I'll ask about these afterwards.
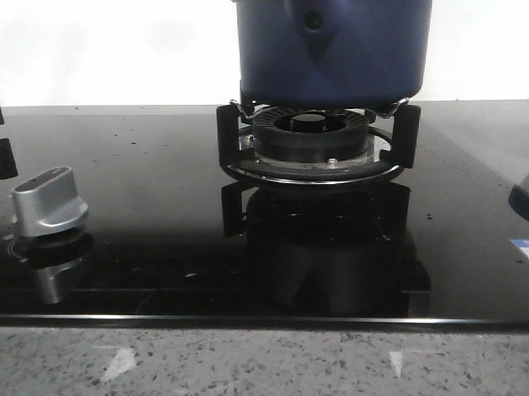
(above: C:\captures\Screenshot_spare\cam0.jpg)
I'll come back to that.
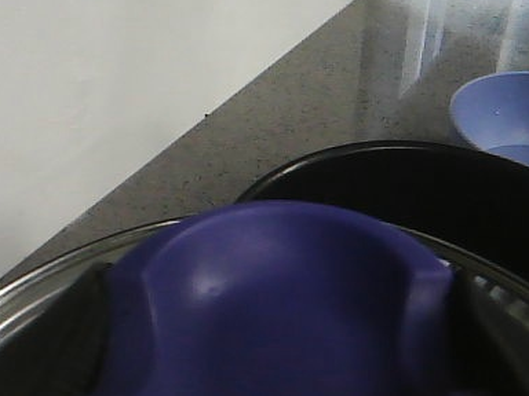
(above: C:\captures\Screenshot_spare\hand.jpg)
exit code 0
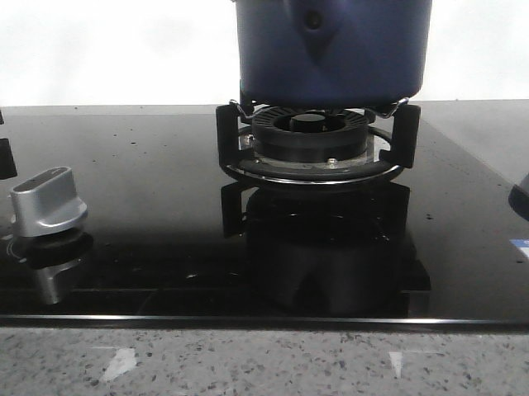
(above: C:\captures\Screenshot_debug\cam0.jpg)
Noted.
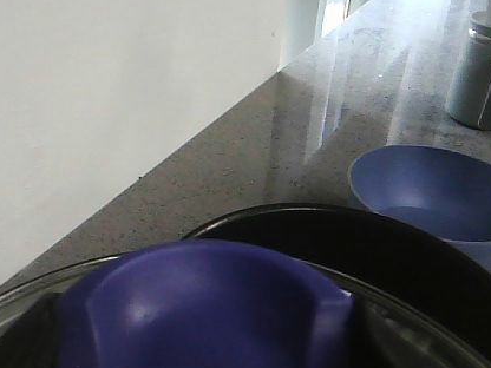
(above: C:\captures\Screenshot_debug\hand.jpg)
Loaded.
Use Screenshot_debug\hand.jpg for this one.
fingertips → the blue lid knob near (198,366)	2.2 cm.
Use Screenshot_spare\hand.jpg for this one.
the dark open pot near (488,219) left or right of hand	Right.
